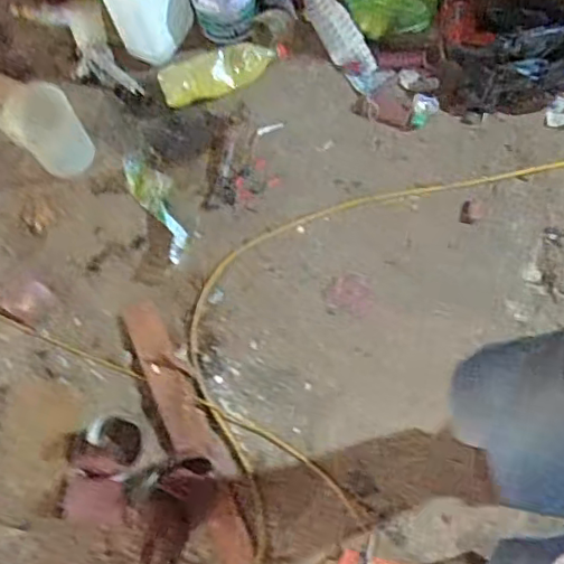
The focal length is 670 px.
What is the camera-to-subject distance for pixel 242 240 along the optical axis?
149.8 centimetres

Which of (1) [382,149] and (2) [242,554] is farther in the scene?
(1) [382,149]

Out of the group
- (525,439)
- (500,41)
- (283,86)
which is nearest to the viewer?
(525,439)

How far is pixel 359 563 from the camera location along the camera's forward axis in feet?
4.055

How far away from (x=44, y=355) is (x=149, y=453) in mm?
332

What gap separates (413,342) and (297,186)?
44.5cm

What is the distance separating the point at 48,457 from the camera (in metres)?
1.361

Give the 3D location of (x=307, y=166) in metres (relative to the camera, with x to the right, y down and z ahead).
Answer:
(0.060, -0.273, 1.555)

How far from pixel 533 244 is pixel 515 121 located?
311 millimetres

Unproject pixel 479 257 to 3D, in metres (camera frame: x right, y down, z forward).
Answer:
(0.434, -0.054, 1.450)

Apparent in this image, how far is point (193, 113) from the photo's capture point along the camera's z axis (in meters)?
1.628

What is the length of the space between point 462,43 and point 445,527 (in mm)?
1103

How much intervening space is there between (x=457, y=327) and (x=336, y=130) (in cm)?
55.0

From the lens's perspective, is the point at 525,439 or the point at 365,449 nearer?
the point at 525,439

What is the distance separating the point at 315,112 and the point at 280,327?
0.547 metres

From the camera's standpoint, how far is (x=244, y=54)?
65.16 inches

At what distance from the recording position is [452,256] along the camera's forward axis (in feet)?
4.775

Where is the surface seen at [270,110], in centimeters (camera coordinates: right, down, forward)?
(-2.8, -42.1, 161.3)

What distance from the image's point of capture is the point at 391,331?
1.418 m

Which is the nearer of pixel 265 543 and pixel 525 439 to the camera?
pixel 525 439

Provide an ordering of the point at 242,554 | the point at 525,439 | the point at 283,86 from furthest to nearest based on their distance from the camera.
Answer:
the point at 283,86 → the point at 242,554 → the point at 525,439

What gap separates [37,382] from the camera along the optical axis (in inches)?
57.03

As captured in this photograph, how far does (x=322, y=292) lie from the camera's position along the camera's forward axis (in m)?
1.464
